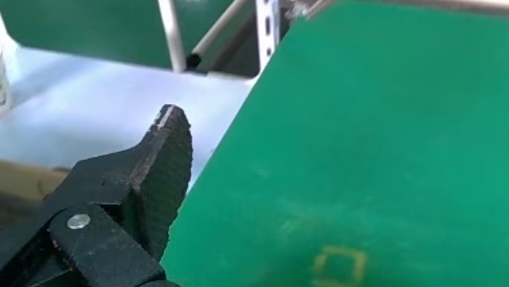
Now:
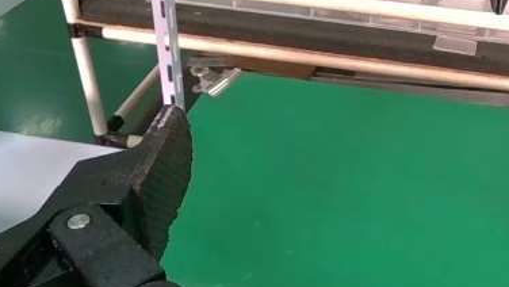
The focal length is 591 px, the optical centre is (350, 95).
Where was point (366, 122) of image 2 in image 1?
[477, 47]
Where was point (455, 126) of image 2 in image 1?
out of view
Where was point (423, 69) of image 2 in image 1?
out of view
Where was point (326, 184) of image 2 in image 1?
[441, 108]
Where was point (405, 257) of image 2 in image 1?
out of view
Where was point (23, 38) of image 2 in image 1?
out of view
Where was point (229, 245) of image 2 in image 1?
[343, 166]
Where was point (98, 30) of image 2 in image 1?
out of view
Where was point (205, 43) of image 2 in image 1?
out of view
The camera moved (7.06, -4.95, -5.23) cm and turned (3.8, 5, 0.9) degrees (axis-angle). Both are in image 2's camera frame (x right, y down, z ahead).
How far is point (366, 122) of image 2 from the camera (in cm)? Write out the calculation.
In image 1: (477, 47)
Lens distortion: small
Corrected for the turn = (477, 47) rotated by (-3.8, -5, -0.9) degrees = (423, 85)
Parallax in x = 423 - 366 = 57 px
Pixels from centre = 423 - 350 = 73 px
Depth = (focal length × move right - pixels from centre × move ahead) / parallax = (591 × 7.06 - 73 × (-5.23)) / 57 = (4172.46 - (-381.79)) / 57 = 4554.25 / 57 = 79.9 cm
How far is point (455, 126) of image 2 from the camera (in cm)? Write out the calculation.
In image 1: out of view, so can't triangulate
Estimated depth ≈ 80.4 cm
